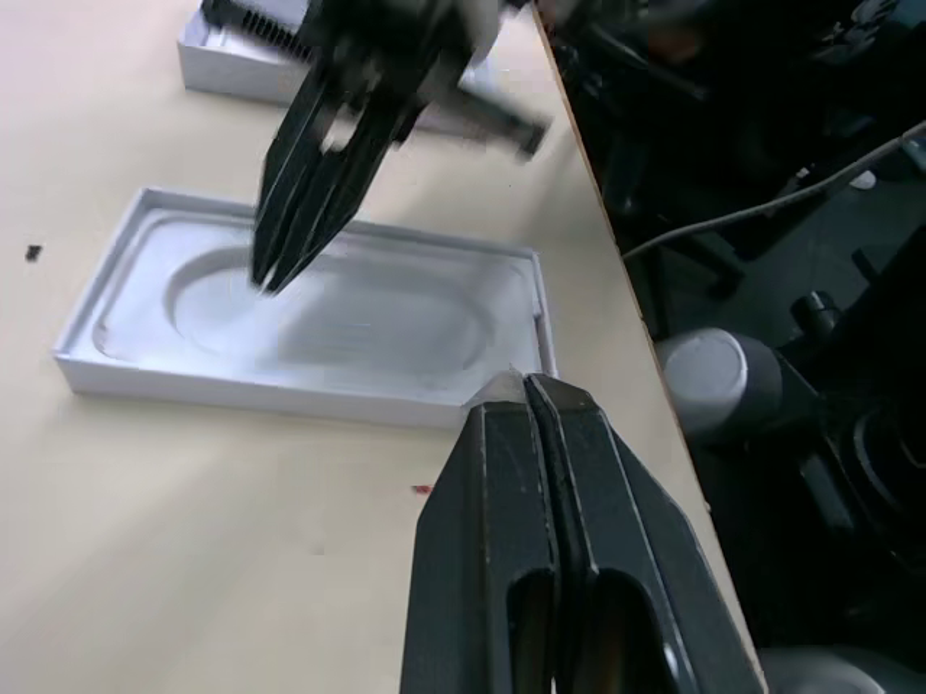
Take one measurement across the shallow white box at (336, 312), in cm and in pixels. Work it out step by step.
Physical size ≈ 18.2 cm
Edge pixels: (87, 288), (550, 334)
Size in pixels = √((550 - 87)² + (334 - 288)²) = 465 px
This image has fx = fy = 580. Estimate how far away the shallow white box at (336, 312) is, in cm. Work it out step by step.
Distance from the camera = focal length · physical size / size in pixels = 580 · 18.2 / 465 = 22.7 cm
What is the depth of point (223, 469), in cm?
19.0
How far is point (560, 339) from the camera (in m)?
0.260
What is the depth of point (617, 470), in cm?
6.8
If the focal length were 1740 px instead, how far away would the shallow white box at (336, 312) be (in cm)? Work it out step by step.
Distance from the camera = focal length · physical size / size in pixels = 1740 · 18.2 / 465 = 68.1 cm
